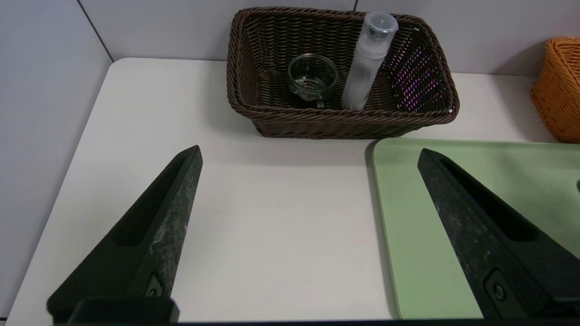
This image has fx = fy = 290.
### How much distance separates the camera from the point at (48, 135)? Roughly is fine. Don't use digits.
Thirty-six centimetres.

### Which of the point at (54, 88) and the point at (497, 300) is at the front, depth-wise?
The point at (497, 300).

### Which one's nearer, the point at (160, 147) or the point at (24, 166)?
The point at (24, 166).

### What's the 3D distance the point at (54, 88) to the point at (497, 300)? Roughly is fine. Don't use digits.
Forty-eight centimetres.

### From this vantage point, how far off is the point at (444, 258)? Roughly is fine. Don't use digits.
Thirty-seven centimetres.

